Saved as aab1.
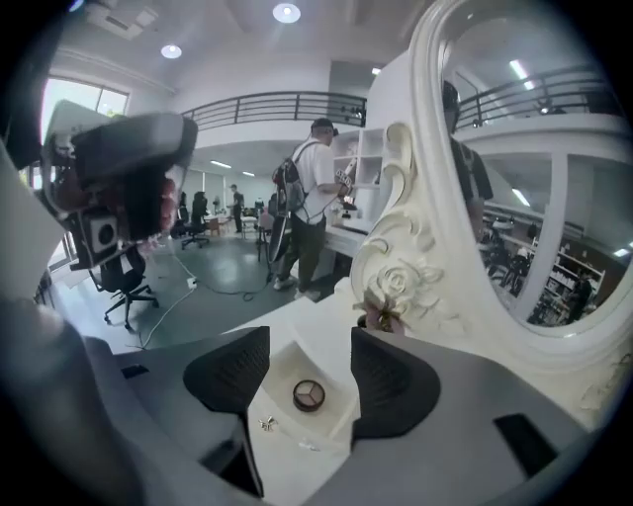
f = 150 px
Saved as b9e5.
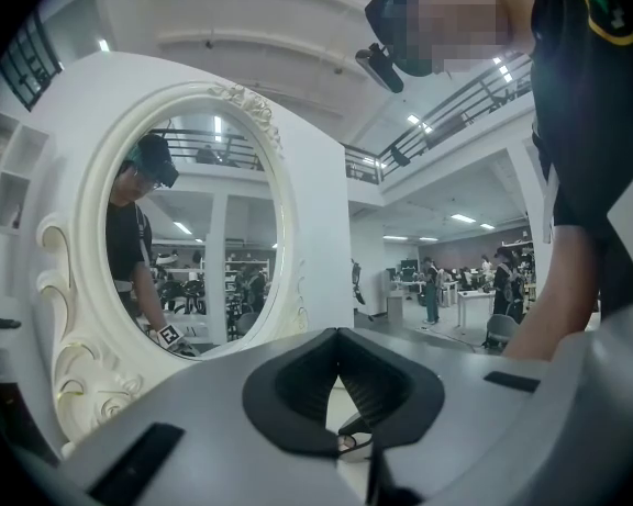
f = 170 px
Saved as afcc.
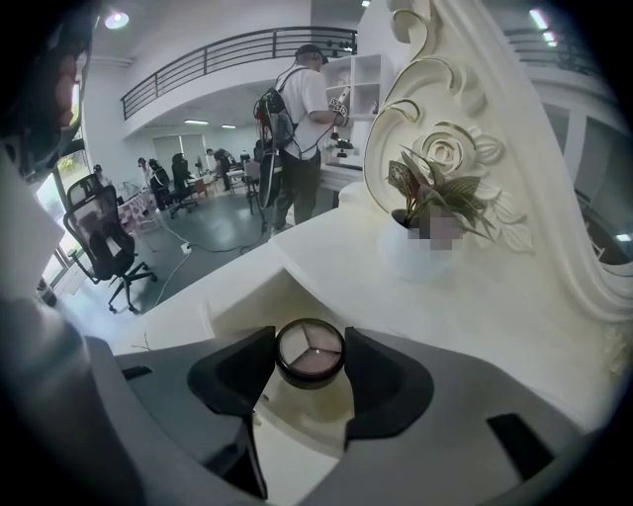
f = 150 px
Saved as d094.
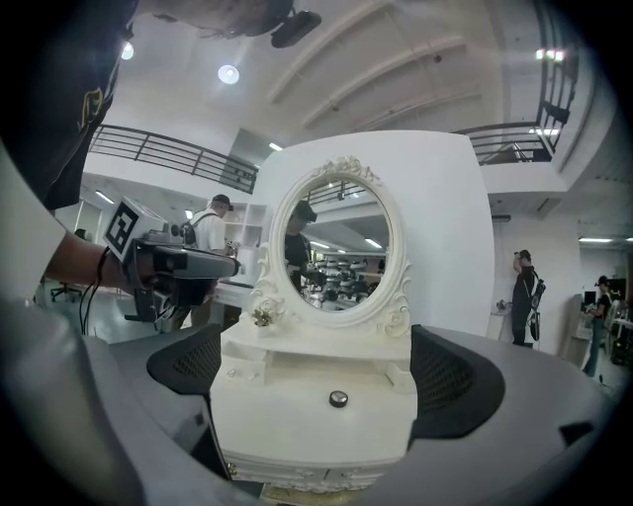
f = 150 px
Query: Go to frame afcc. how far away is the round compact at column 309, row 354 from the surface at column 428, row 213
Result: 0.12 m
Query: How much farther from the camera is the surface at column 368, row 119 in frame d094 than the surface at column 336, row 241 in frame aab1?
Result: 2.25 m
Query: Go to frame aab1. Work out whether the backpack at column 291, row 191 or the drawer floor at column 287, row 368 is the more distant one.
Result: the backpack
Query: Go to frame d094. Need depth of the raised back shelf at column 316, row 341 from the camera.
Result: 0.50 m
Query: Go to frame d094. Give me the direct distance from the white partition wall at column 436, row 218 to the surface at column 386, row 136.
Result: 0.87 m
